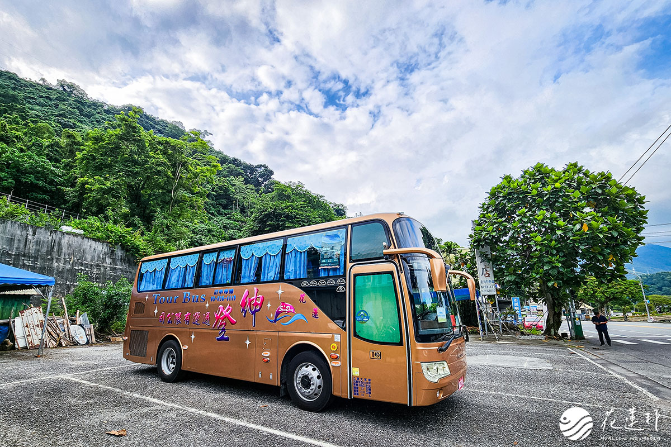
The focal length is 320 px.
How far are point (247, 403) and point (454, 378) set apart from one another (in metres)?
3.64

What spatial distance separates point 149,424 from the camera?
462 cm

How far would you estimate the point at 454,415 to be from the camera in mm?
4945

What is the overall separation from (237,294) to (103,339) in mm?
13587

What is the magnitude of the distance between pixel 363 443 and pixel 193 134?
33.2 m

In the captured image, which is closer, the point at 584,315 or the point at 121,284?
the point at 121,284

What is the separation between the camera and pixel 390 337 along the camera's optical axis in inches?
181

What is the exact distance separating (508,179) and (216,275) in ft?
47.1

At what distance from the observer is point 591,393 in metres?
6.29

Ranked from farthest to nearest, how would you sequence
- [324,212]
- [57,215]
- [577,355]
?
1. [324,212]
2. [57,215]
3. [577,355]

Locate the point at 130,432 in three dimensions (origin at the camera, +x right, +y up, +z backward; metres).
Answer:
(-2.81, -2.86, -4.34)

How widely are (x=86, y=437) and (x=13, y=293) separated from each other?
1348 cm

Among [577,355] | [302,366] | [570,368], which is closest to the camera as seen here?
[302,366]

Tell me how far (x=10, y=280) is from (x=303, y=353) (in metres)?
11.0

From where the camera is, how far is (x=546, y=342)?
48.4 feet

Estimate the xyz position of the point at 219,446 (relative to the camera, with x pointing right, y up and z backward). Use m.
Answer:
(-1.43, -2.75, -3.90)

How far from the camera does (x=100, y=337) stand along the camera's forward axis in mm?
15562

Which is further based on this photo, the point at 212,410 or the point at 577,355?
the point at 577,355

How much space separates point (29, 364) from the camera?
9344 millimetres

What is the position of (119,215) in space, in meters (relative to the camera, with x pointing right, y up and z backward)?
(-17.31, 0.65, -25.38)

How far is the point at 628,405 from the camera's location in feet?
17.9

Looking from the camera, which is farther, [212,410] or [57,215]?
[57,215]

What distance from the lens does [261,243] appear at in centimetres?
653
